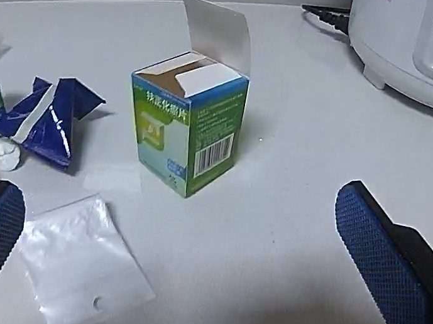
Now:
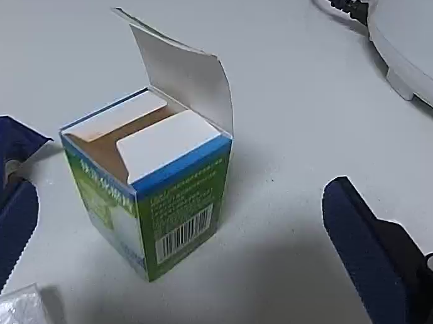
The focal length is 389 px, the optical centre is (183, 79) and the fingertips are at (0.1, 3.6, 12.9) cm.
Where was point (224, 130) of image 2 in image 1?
[244, 74]
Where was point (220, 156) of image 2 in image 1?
[241, 90]
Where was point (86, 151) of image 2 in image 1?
[154, 81]
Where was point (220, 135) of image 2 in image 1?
[241, 77]
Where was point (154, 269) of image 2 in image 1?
[191, 181]
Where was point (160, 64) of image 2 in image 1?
[201, 30]
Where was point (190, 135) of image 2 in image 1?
[222, 75]
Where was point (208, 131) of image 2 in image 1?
[233, 74]
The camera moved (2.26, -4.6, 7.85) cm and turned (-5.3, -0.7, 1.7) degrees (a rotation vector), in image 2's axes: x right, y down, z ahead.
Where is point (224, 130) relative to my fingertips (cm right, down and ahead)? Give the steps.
In image 1: (244, 74)
Lens distortion: small
With the camera's turn undone = (244, 74) rotated by (5.3, 0.7, -1.7) degrees = (249, 36)
Parallax in y = 36 - 130 = -94 px
Pixels from centre = 36 - 79 = -43 px
Depth = (focal length · move down - pixels from centre · move ahead) / parallax = (389 · (-4.6) - (-43) · 7.85) / (-94) = (-1789.4 - (-337.55)) / (-94) = -1451.85 / (-94) = 15.4 cm
Right of the camera = (x - centre x) · depth / focal length = (224 - 183) · 15.4 / 389 = 1.6 cm
Down from the camera = (y - centre y) · depth / focal length = (130 - 79) · 15.4 / 389 = 2.0 cm
From the fingertips = (right, down, depth) - fingertips = (1.6, 2.0, 15.4) - (0.1, 3.6, 12.9) = (1.5, -1.6, 2.5) cm
Between the fingers? no
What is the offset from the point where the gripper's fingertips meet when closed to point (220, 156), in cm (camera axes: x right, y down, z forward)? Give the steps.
In image 1: (241, 90)
Lens distortion: small
With the camera's turn undone = (241, 90) rotated by (5.3, 0.7, -1.7) degrees = (246, 52)
Parallax in y = 52 - 156 = -104 px
Pixels from centre = 52 - 79 = -27 px
Depth = (focal length · move down - pixels from centre · move ahead) / parallax = (389 · (-4.6) - (-27) · 7.85) / (-104) = (-1789.4 - (-211.95)) / (-104) = -1577.45 / (-104) = 15.2 cm
Right of the camera = (x - centre x) · depth / focal length = (220 - 183) · 15.2 / 389 = 1.4 cm
Down from the camera = (y - centre y) · depth / focal length = (156 - 79) · 15.2 / 389 = 3.0 cm
From the fingertips = (right, down, depth) - fingertips = (1.4, 3.0, 15.2) - (0.1, 3.6, 12.9) = (1.3, -0.6, 2.3) cm
Between the fingers? no
